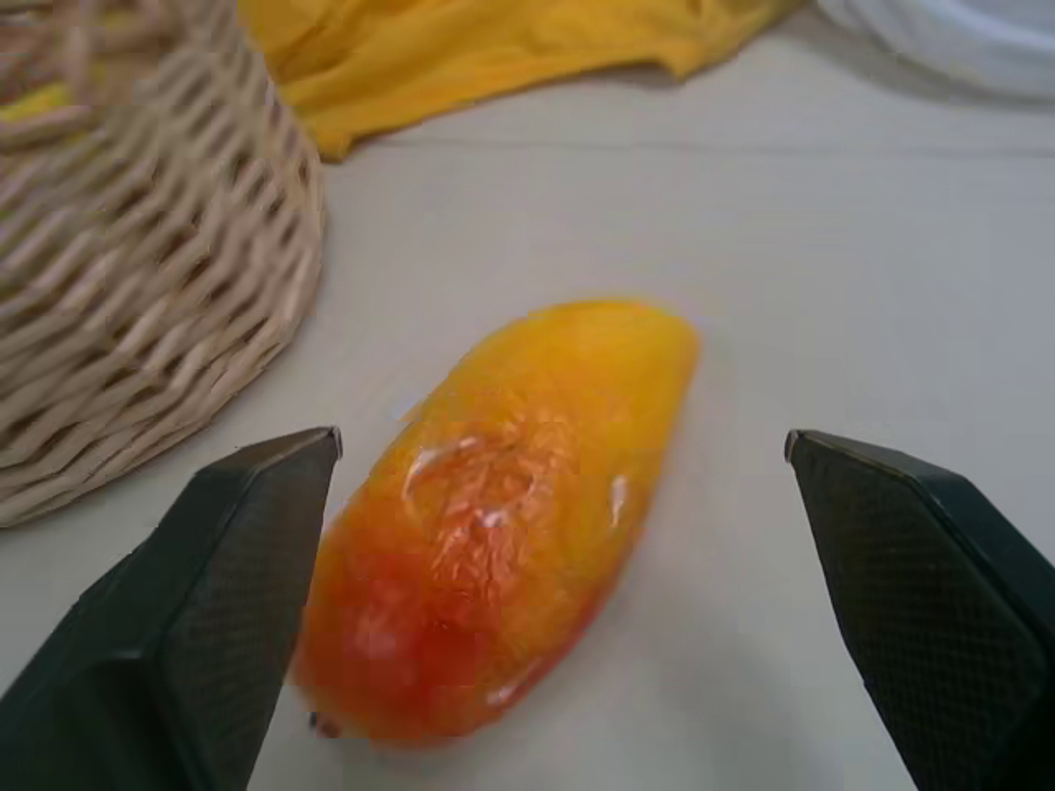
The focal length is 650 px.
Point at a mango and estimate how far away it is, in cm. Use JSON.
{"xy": [488, 534], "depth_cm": 11.5}
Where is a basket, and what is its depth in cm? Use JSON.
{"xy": [162, 188], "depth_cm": 15.2}
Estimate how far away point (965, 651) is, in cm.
6.3
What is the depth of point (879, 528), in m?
0.077
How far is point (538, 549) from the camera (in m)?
0.116
